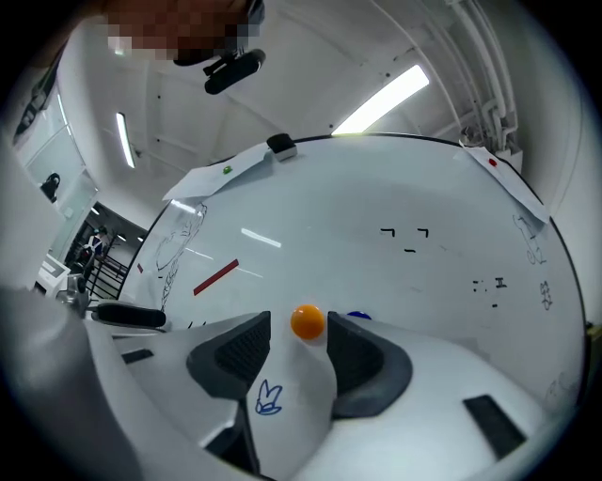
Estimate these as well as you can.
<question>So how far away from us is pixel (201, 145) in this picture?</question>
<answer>~208.9 cm.</answer>
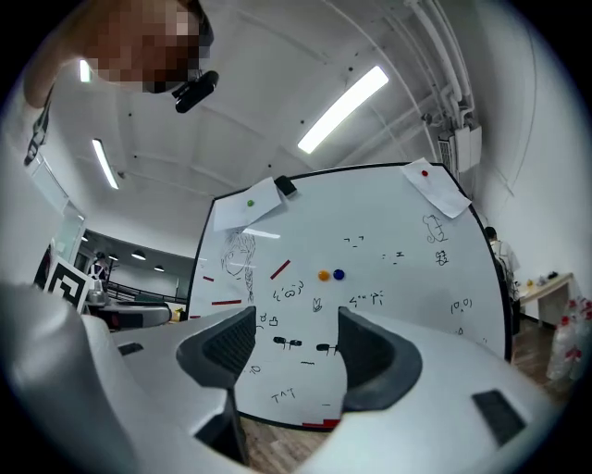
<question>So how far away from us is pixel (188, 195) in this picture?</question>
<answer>~275.7 cm.</answer>
